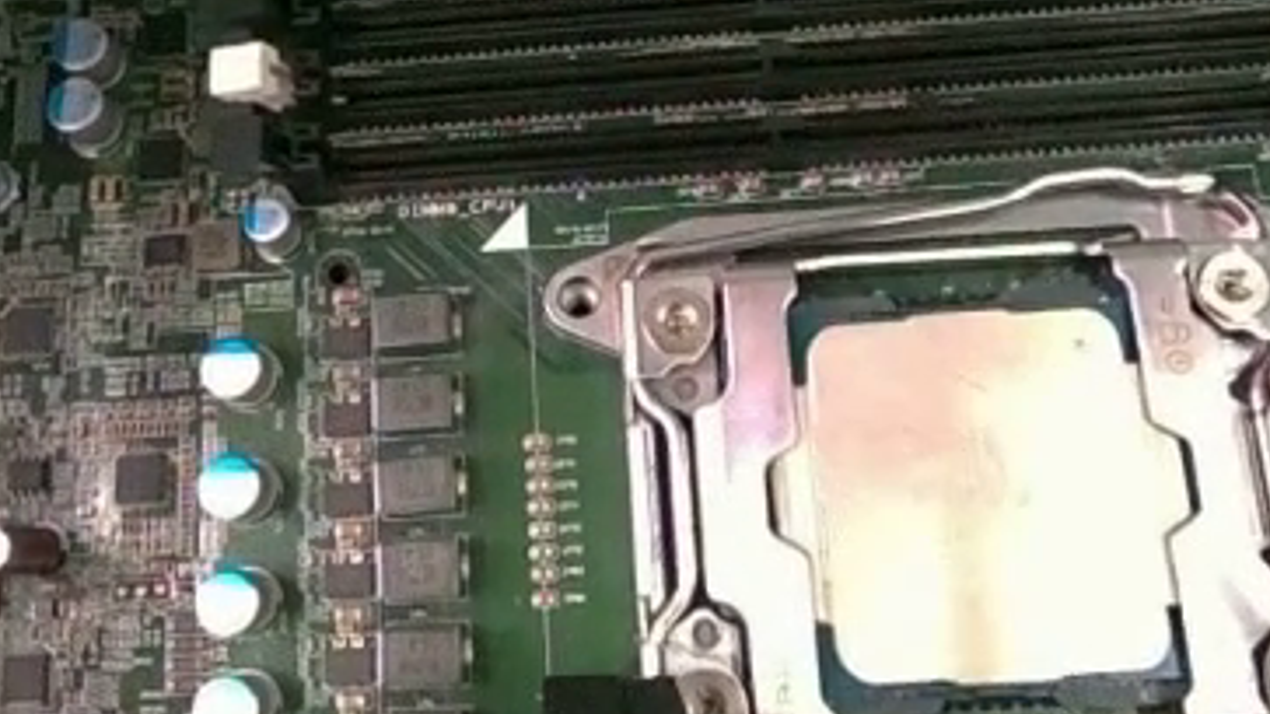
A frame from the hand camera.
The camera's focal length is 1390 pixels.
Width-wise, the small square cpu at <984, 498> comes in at 2 inches.
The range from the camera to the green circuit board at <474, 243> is 7 inches.
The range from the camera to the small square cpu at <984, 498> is 6 inches.
